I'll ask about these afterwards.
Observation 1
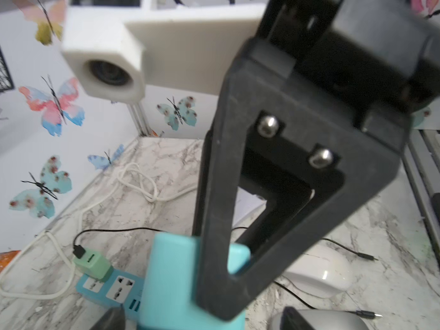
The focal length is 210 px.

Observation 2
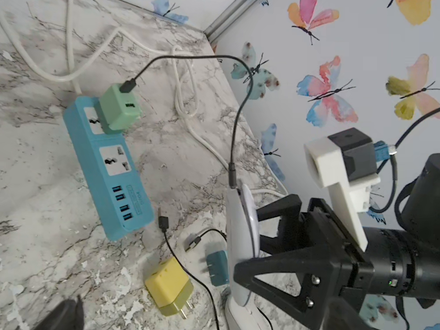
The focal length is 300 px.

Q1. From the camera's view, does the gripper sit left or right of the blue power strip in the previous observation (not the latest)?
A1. right

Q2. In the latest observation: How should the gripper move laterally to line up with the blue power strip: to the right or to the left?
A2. left

